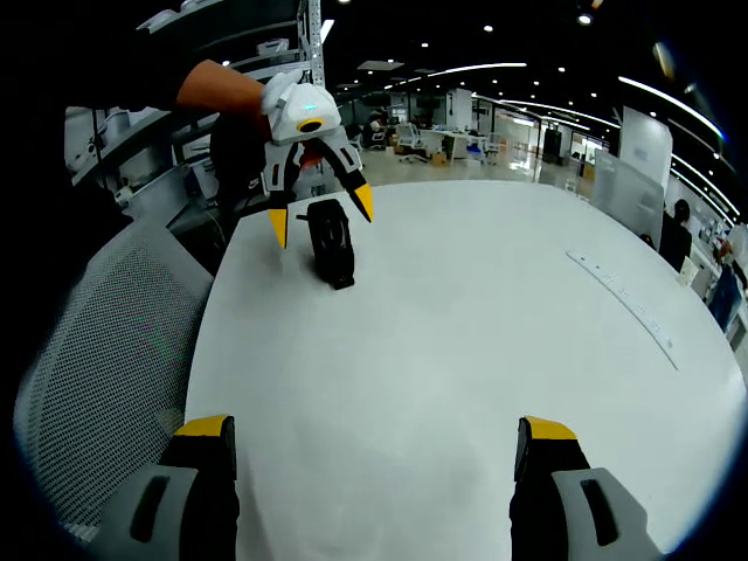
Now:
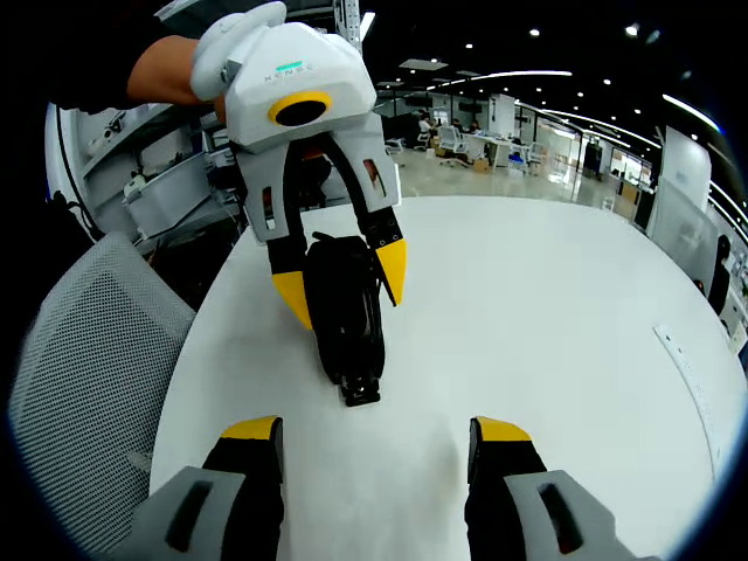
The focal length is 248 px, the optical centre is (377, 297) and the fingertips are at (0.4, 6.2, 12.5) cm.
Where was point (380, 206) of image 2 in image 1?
[352, 169]
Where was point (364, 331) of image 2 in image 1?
[340, 244]
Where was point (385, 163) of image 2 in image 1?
[352, 150]
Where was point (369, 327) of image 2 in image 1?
[344, 243]
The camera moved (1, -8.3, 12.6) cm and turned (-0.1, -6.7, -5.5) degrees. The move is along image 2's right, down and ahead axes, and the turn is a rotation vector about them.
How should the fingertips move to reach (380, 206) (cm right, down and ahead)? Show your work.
In image 1: (352, 169)
Lens distortion: too large to triangulate
Estimated depth ≈ 14.3 cm
Right of the camera ≈ 0.2 cm
Down from the camera ≈ -5.5 cm
From the fingertips = (right, down, depth) − fingertips = (0.2, -5.5, 14.3) − (0.4, 6.2, 12.5) = (-0.2, -11.7, 1.8) cm
Between the fingers? no
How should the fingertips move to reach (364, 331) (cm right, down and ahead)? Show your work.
In image 1: (340, 244)
Lens distortion: small
Corrected for the turn = (340, 244) rotated by (0.1, 6.7, 5.5) degrees = (374, 242)
Disparity in y = 242 − 331 = -89 px
Pixels from centre = 242 − 297 = -55 px
Depth = (focal length × move down − pixels from centre × move ahead) ÷ disparity = (248 × (-8.3) − (-55) × 12.6) ÷ (-89) = (-2058.4 − (-693)) ÷ (-89) = -1365.4 ÷ (-89) = 15.3 cm
Right of the camera = (x − centre x) × depth ÷ focal length = (364 − 377) × 15.3 ÷ 248 = -0.8 cm
Down from the camera = (y − centre y) × depth ÷ focal length = (331 − 297) × 15.3 ÷ 248 = 2.1 cm
From the fingertips = (right, down, depth) − fingertips = (-0.8, 2.1, 15.3) − (0.4, 6.2, 12.5) = (-1.2, -4.1, 2.8) cm
Between the fingers? no
